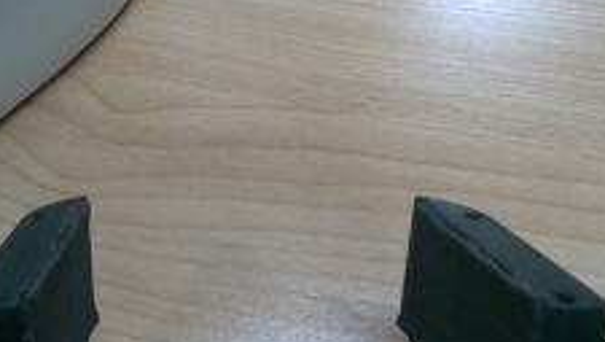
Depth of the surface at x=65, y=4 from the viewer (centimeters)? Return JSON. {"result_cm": 15.3}
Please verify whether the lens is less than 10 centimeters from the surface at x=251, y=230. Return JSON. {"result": false}
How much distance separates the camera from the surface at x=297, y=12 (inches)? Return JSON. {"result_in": 7.2}
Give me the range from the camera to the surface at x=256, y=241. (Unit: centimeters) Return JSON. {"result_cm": 13.3}
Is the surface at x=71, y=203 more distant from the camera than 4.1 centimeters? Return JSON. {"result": true}
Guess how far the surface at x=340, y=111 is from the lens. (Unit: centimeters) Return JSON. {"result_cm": 15.8}
